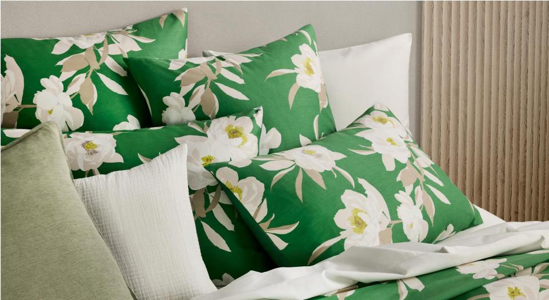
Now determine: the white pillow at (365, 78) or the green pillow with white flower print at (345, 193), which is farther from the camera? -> The white pillow.
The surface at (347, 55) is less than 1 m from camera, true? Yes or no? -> No.
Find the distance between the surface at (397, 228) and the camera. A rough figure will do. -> 2.1 m.
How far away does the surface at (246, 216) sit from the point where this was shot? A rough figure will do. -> 2.1 m.
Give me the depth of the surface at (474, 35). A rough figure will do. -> 3.4 m.
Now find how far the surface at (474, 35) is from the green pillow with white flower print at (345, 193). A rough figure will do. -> 1.6 m.
